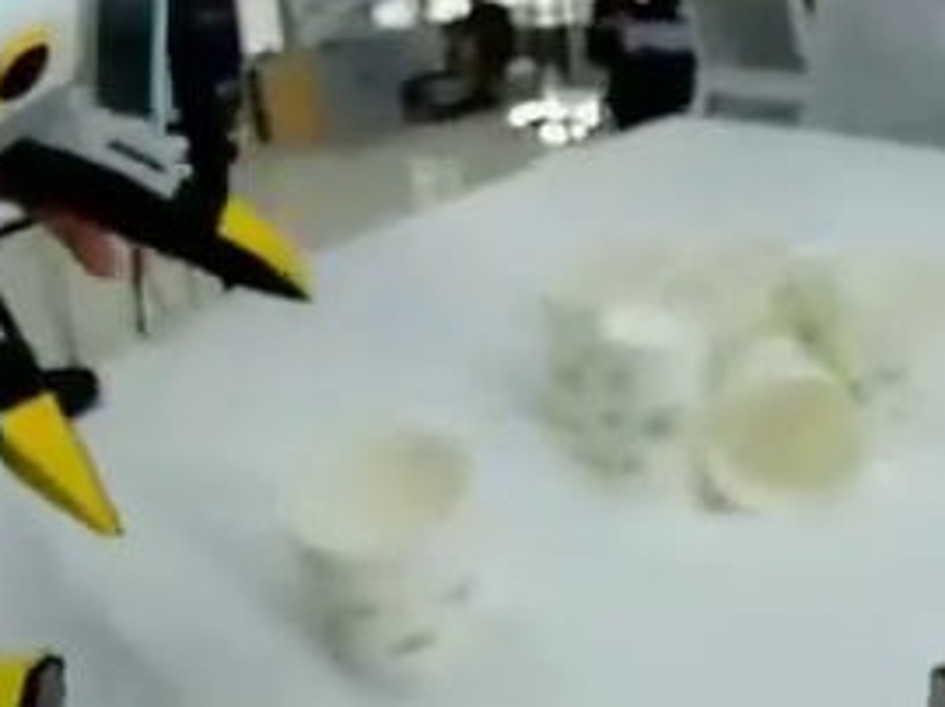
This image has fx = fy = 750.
the white paper cup at pixel (376, 523) observed depth: 24.0 centimetres.
the white paper cup at pixel (376, 523) breadth: 5.8 centimetres.
